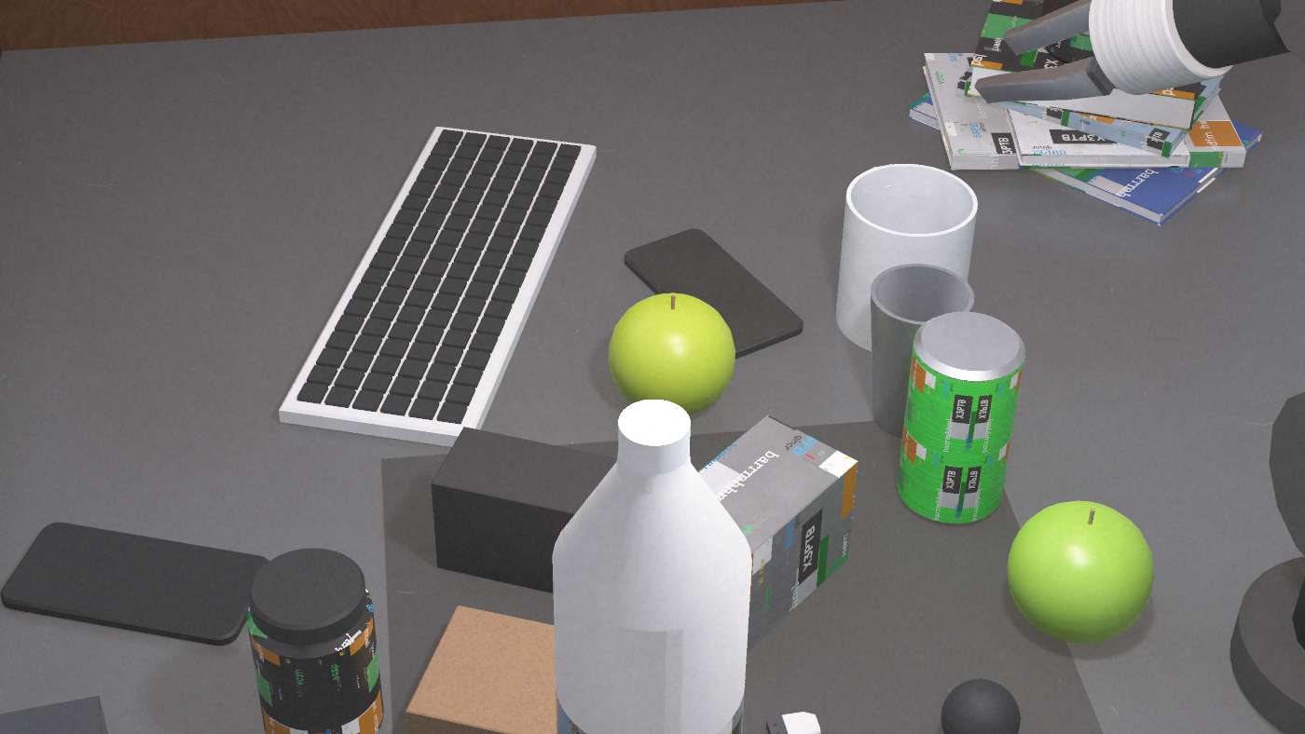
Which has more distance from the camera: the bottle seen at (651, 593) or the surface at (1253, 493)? surface at (1253, 493)
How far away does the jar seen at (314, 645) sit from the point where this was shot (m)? 1.03
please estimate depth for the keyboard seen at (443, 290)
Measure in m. 1.40
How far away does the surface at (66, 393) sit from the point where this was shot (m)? 1.33
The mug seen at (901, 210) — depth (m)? 1.40
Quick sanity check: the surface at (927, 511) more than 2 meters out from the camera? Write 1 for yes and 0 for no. 0
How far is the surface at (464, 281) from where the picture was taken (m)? 1.40
